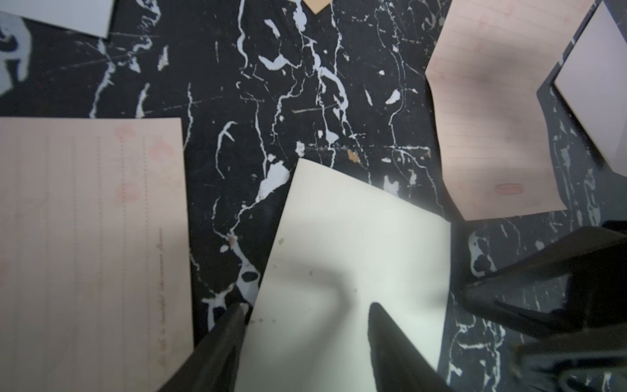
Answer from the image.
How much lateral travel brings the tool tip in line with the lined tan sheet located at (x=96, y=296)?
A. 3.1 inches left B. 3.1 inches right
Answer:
A. 3.1 inches left
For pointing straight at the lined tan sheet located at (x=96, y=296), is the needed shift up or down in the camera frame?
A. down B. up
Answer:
B. up
